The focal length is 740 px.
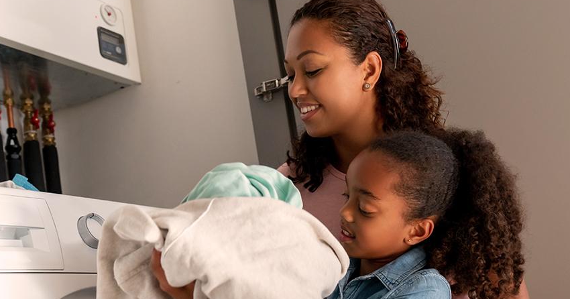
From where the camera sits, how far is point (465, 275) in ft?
3.97

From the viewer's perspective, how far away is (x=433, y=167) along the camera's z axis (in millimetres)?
1223

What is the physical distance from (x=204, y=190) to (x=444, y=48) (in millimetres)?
1011

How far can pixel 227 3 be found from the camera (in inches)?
82.5

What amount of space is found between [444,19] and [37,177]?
3.88 ft

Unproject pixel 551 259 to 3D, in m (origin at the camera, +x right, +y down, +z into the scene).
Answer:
(0.58, 0.24, 1.64)

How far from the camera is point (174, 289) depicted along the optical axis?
903mm

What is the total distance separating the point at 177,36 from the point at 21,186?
37.7 inches

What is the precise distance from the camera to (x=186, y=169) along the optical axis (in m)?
2.09

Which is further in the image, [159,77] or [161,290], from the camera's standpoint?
[159,77]

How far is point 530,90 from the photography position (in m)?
1.70

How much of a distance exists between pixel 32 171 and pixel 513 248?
1.38 m

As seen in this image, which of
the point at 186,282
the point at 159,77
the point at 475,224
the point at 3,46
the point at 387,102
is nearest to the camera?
the point at 186,282

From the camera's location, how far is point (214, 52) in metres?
2.11

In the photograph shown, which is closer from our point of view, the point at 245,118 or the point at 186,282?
the point at 186,282

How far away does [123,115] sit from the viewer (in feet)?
7.33

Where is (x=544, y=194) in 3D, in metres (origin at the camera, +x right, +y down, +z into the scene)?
(0.57, 0.10, 1.66)

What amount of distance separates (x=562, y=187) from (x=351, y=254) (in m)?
0.67

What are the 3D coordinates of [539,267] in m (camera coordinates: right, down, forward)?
(0.56, 0.26, 1.65)

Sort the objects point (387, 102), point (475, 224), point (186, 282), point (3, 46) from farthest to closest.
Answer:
point (3, 46) → point (387, 102) → point (475, 224) → point (186, 282)

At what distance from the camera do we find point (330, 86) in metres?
1.50

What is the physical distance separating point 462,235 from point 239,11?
104cm

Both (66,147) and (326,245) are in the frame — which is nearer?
(326,245)
